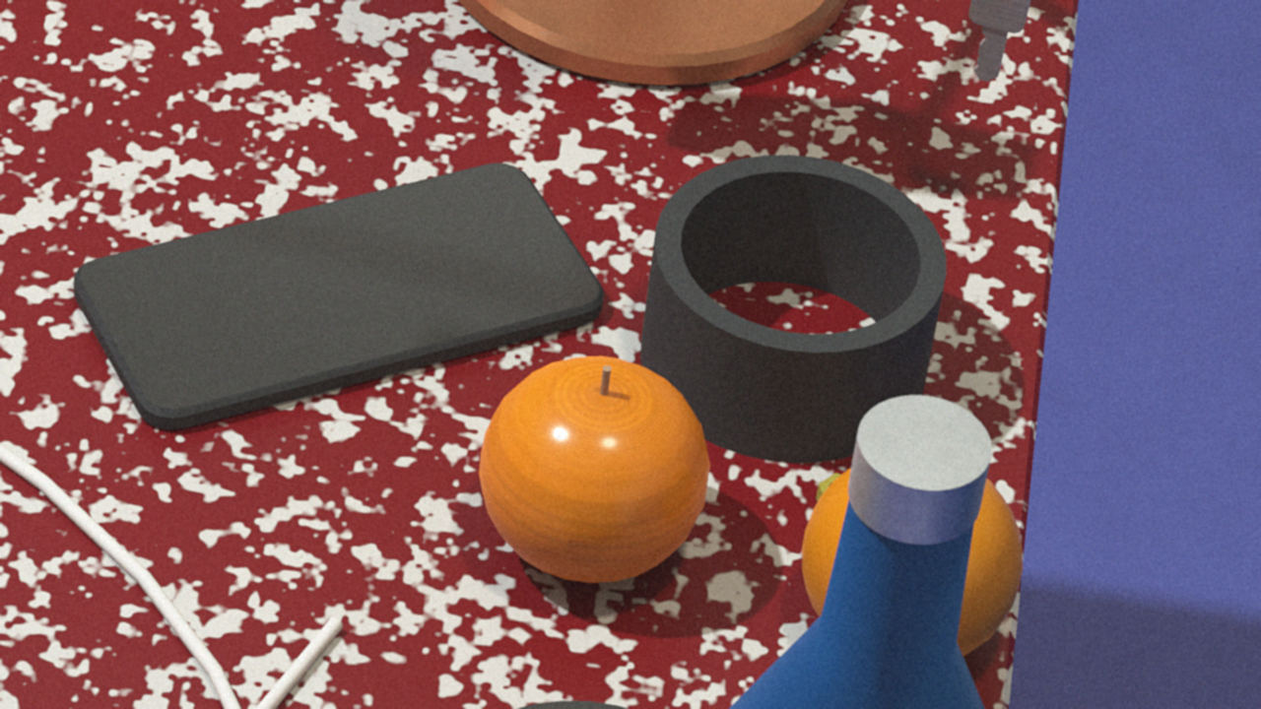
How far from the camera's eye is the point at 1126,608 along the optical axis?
2.63 m

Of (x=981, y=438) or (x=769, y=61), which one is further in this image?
(x=769, y=61)

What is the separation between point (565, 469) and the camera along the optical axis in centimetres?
134.6

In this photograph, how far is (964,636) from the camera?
4.418ft

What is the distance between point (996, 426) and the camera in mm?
1455

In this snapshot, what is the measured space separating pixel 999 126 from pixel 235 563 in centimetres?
33.8

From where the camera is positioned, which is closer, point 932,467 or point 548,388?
point 932,467

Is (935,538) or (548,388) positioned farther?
(548,388)

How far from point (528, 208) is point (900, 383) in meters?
0.15

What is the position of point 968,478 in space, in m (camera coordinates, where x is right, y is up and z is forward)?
(0.074, -0.027, 1.004)

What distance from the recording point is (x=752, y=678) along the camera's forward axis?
1366 mm

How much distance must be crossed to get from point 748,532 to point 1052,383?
4.511 ft

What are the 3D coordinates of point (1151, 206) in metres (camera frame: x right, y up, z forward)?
(0.330, 0.094, 2.896)

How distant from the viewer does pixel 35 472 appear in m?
1.39

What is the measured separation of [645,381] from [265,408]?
0.445ft

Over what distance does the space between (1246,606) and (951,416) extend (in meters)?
1.66

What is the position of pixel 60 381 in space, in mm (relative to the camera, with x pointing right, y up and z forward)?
(-179, -8, 1431)

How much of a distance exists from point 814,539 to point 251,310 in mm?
211

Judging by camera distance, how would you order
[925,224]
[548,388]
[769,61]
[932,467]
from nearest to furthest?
[932,467] < [548,388] < [925,224] < [769,61]

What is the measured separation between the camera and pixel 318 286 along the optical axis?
4.795ft

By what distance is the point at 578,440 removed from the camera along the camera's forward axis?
1.35 metres

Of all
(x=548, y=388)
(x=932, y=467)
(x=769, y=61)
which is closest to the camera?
(x=932, y=467)

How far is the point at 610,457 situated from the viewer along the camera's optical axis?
1.35m
